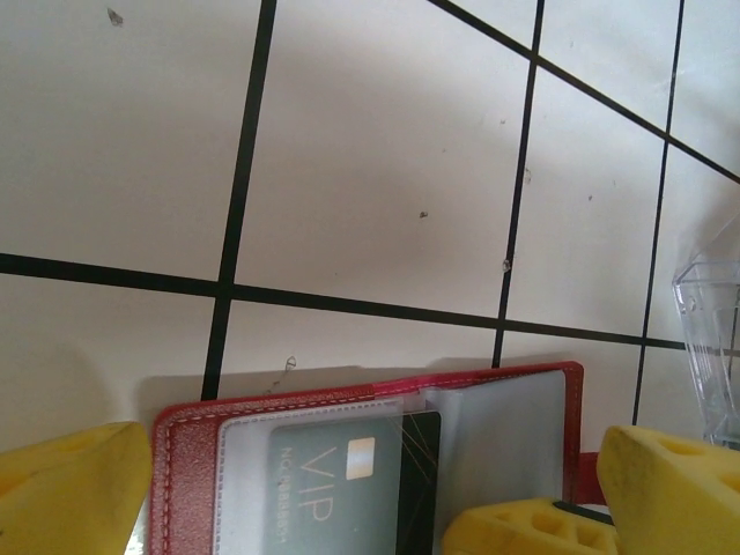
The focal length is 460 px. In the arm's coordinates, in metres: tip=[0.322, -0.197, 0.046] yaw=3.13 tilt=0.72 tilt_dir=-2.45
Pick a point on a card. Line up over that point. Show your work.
Card: pixel (347, 474)
Spot straight below the gripper: (306, 407)
Offset right in the image ~ 0.011 m
Offset up in the image ~ -0.020 m
Image right, in the arm's axes = (cos(yaw), sin(yaw)) = (cos(3.13), sin(3.13)) = (-1.000, 0.012)
Image up, in the arm's axes = (-sin(yaw), cos(yaw)) = (-0.012, -1.000)
Move = offset right * image right + offset up * image up = 0.011 * (-1.000, 0.012) + (-0.020) * (-0.012, -1.000) = (-0.011, 0.020) m
Target = tip + move = (0.322, -0.197) + (-0.011, 0.020) = (0.311, -0.177) m
Distance to move = sqrt((-0.011)**2 + 0.020**2) = 0.023 m
Lined up before moving (within 0.02 m)? 0.023 >= 0.02, so no
